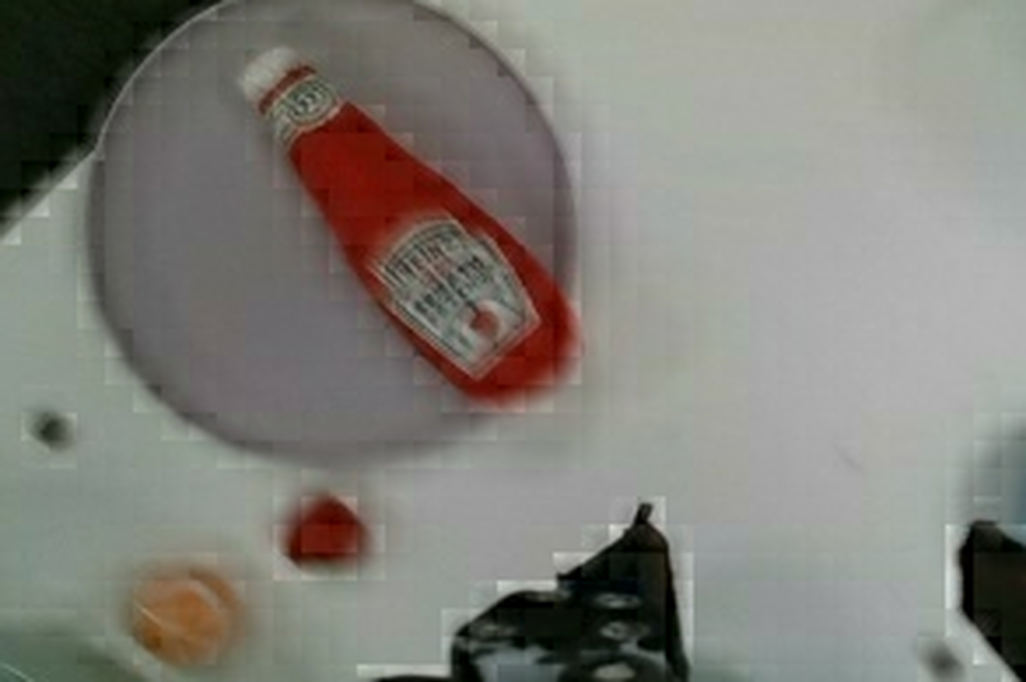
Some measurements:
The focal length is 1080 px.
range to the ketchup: 21 inches
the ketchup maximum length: 8 inches
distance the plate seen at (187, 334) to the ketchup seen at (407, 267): 5 inches
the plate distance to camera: 22 inches
